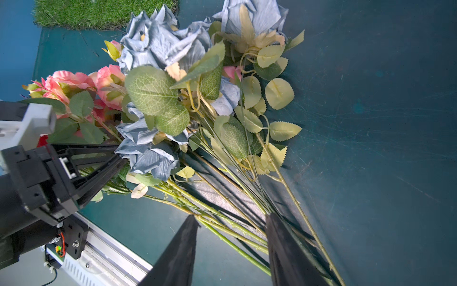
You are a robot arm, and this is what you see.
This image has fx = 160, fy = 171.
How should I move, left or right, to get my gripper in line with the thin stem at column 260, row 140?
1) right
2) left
1) right
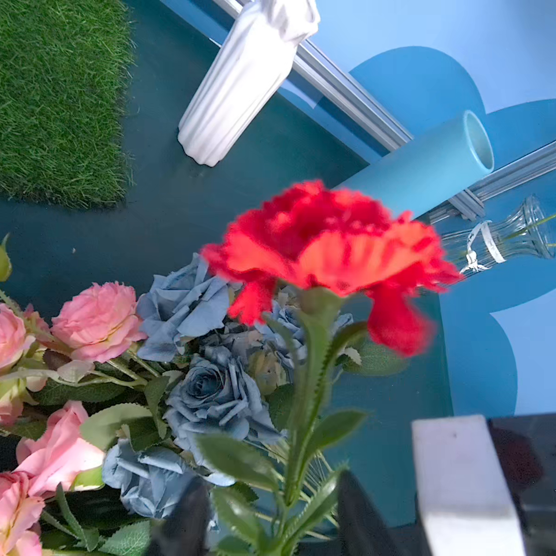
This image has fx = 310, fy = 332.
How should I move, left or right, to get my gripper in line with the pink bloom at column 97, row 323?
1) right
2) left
2) left
